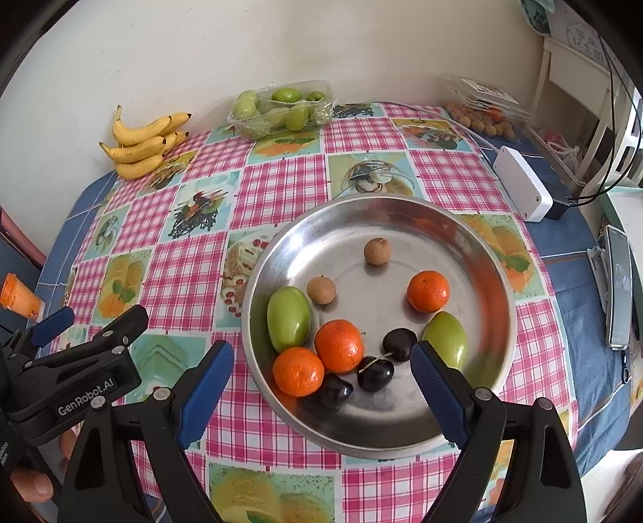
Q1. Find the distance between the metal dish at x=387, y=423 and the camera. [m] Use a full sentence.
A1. The z-distance from the camera to the metal dish at x=387, y=423 is 0.163 m.

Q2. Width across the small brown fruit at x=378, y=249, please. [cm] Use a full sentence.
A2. The small brown fruit at x=378, y=249 has a width of 2.5 cm.

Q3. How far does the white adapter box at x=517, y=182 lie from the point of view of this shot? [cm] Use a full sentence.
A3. Looking through the camera, the white adapter box at x=517, y=182 is about 23.8 cm away.

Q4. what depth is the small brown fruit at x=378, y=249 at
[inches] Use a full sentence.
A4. The estimated depth of the small brown fruit at x=378, y=249 from the camera is 8.5 in.

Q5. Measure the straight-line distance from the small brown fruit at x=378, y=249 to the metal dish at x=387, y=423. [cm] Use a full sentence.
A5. The distance separating the small brown fruit at x=378, y=249 and the metal dish at x=387, y=423 is roughly 14.9 cm.

